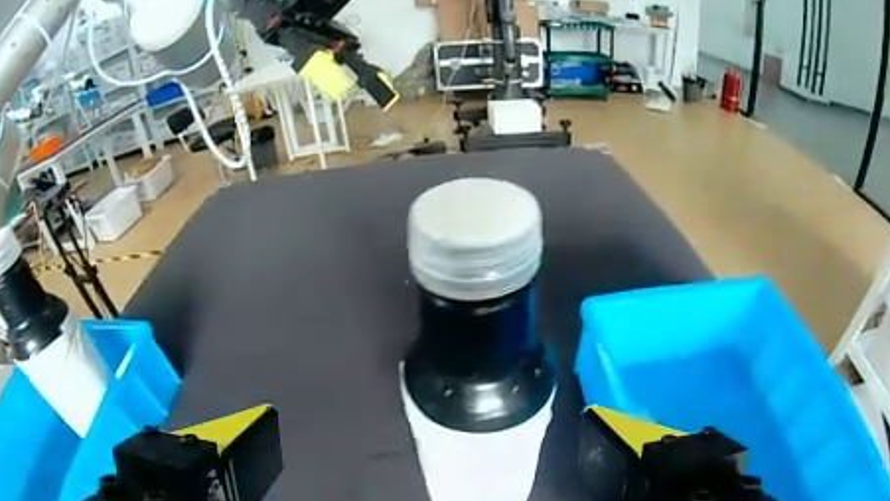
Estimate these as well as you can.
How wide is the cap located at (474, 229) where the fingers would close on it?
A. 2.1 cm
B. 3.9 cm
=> B.
